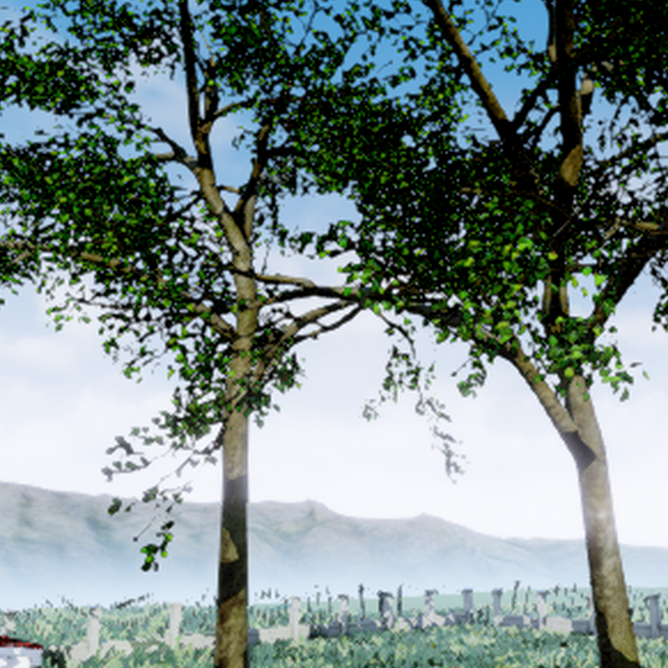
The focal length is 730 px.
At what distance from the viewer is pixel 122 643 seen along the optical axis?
31.3 m

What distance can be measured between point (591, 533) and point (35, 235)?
31.8 metres

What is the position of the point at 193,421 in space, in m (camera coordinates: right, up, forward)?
(-5.79, -3.80, 33.21)

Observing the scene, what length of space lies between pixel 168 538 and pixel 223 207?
58.9 ft

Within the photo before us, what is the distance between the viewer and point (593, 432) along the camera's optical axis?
14.1 meters

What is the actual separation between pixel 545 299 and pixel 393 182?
16.3 feet

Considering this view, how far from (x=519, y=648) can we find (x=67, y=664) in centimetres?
1825

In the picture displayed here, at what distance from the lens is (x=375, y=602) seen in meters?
74.9

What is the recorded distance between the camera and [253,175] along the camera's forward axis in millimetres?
28369

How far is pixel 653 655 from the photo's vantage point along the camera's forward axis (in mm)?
25384

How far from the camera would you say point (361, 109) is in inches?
1059

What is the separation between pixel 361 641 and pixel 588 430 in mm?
24644

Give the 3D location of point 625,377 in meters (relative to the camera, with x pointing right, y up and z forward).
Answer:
(3.64, -0.54, 8.66)

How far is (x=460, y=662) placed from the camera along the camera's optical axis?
28220 millimetres

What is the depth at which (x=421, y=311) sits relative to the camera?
15402 millimetres

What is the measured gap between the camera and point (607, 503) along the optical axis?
13.6 meters

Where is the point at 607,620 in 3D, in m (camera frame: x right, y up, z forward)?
(5.00, -5.18, 12.80)

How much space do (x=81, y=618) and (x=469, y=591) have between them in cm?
2312
